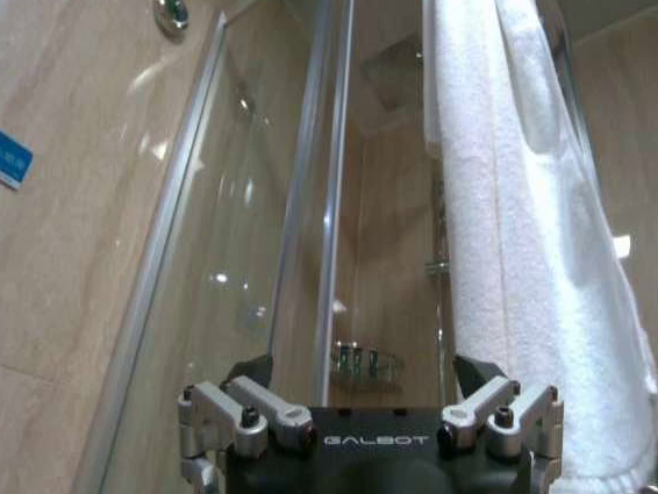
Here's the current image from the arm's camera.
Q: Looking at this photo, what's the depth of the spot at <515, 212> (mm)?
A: 448 millimetres
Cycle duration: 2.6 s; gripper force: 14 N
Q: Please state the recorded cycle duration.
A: The recorded cycle duration is 2.6 s.
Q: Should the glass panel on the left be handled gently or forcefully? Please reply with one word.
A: Gently
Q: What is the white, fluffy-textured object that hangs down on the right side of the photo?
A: It is a white towel.
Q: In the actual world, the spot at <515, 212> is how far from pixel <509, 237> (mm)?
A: 29 millimetres
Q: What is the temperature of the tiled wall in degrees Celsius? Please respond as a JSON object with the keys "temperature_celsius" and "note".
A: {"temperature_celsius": null, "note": "The temperature of the wall cannot be determined from the photo."}
